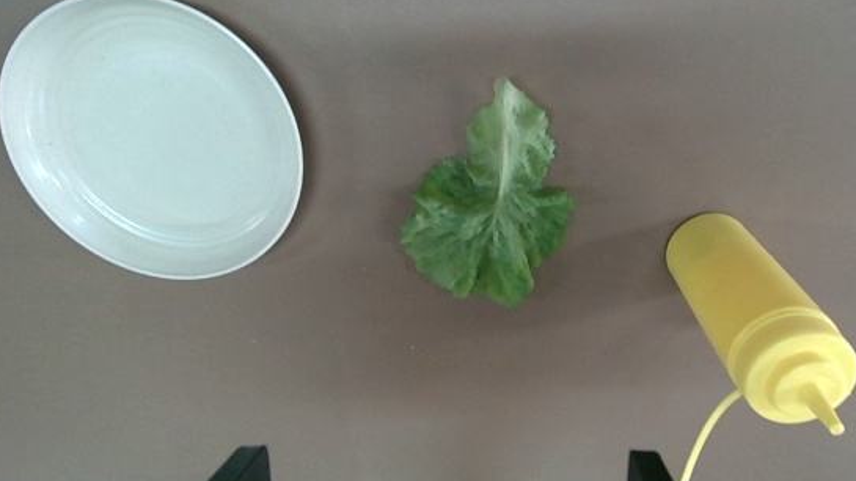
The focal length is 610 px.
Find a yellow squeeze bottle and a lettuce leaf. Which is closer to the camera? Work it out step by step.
Yellow squeeze bottle: at (759, 313), depth ≈ 34.0 cm
Lettuce leaf: at (492, 201), depth ≈ 43.8 cm
Comparison: 34.0 < 43.8
Closer: yellow squeeze bottle
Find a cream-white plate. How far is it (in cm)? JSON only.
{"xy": [148, 132], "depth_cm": 42.1}
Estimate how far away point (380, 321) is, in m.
0.499
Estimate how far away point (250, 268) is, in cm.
47.5
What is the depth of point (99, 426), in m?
0.540
